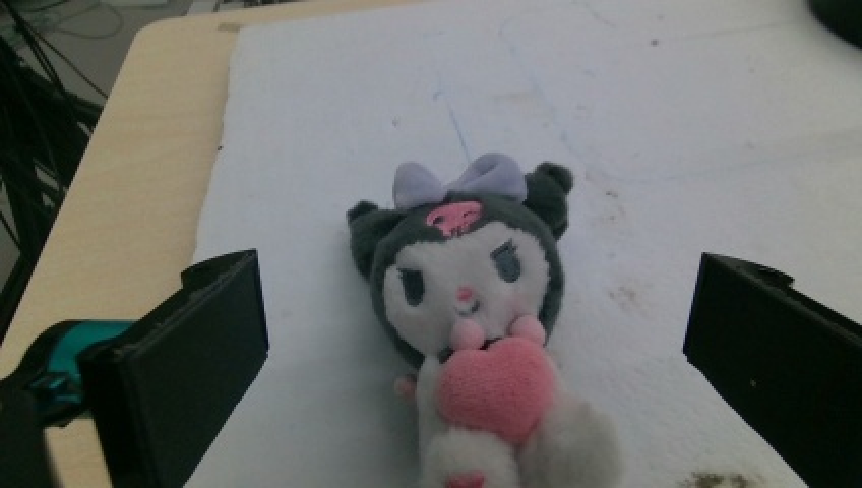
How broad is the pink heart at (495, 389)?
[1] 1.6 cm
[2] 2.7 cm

2

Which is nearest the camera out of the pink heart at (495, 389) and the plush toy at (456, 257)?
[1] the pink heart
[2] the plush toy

1

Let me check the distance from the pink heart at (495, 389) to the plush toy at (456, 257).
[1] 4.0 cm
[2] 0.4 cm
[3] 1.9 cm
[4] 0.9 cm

1

